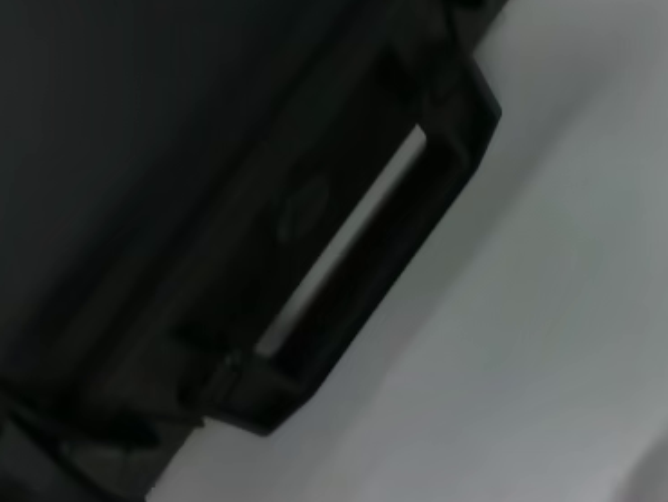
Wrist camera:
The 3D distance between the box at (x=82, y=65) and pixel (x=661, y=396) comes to 17.9 cm.
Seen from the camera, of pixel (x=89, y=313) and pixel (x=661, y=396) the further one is pixel (x=661, y=396).
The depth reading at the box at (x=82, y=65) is 23.8 cm.
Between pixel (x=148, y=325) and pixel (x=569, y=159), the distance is 13.7 cm.
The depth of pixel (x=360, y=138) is 28.4 cm.
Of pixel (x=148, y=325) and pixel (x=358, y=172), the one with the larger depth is pixel (x=358, y=172).
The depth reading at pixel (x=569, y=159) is 31.8 cm.
